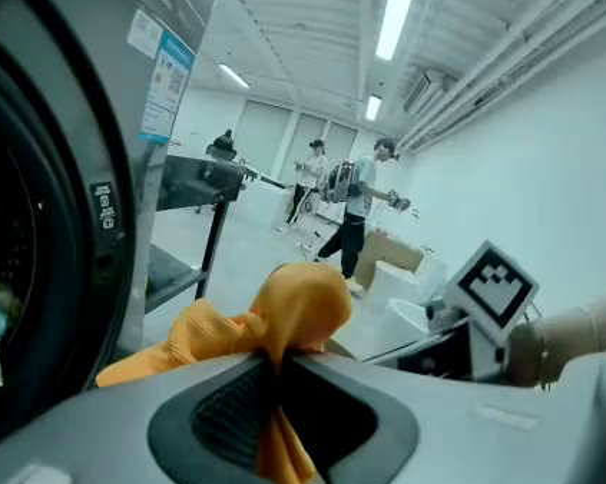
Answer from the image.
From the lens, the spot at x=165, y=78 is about 0.16 meters away.
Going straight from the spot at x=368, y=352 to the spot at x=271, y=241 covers 1.82 meters.
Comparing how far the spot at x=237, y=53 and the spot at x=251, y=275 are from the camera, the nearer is the spot at x=251, y=275.
